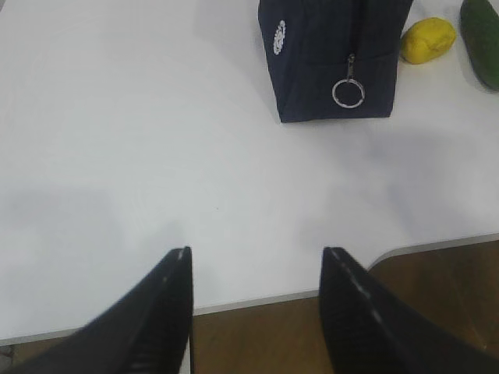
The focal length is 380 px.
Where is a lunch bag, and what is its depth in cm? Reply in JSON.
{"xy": [331, 55], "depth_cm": 31.4}
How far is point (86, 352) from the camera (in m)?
0.07
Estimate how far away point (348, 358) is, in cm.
9.3
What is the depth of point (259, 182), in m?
0.36
